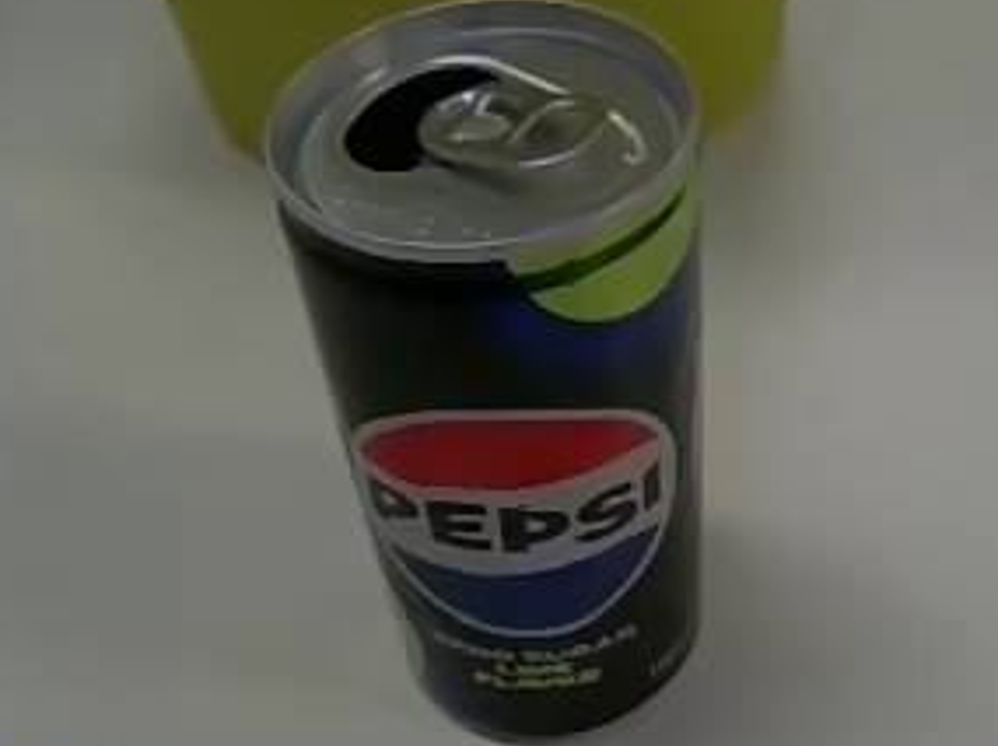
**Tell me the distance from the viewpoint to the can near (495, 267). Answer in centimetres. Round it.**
15 centimetres

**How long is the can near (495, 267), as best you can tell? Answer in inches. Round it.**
4 inches

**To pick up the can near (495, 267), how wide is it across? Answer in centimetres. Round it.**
5 centimetres

